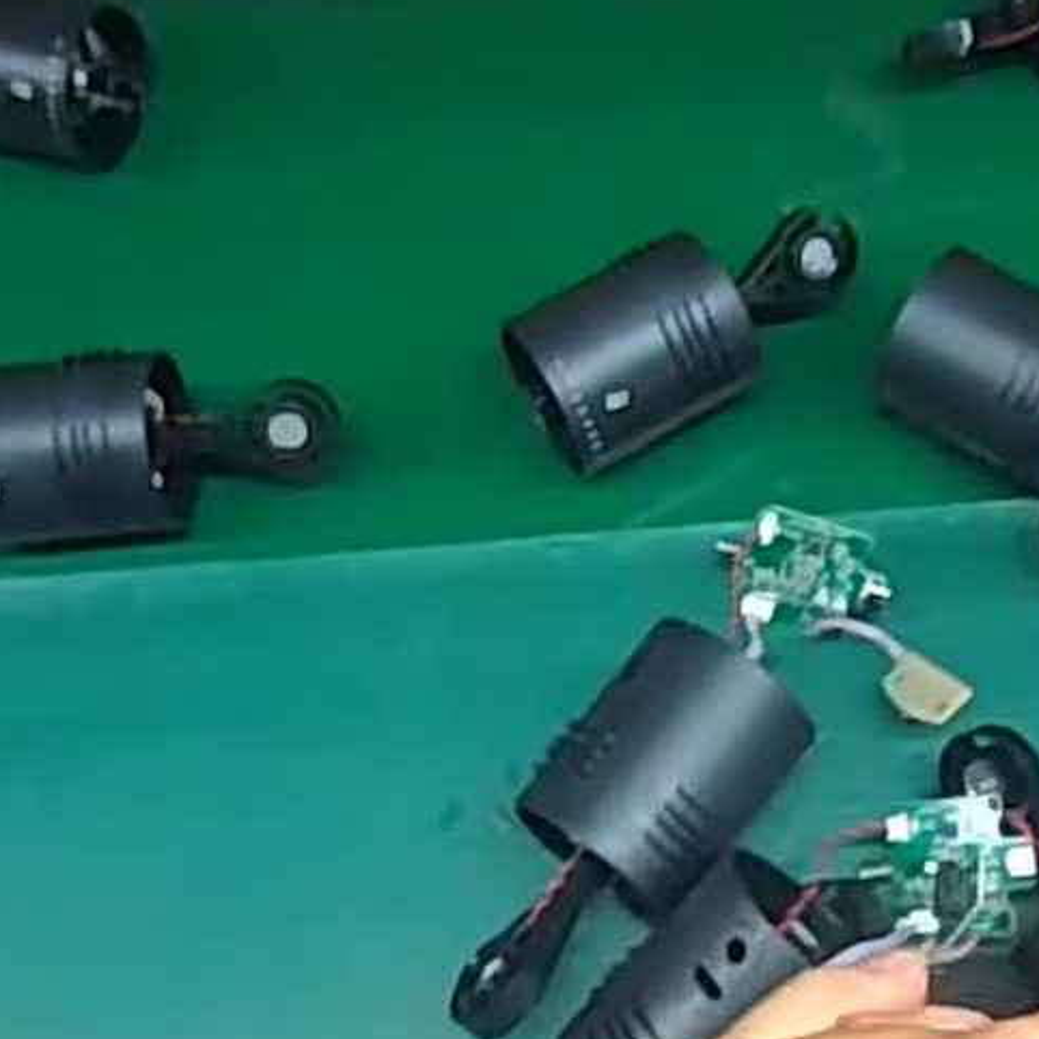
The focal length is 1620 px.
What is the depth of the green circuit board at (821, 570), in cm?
47.8
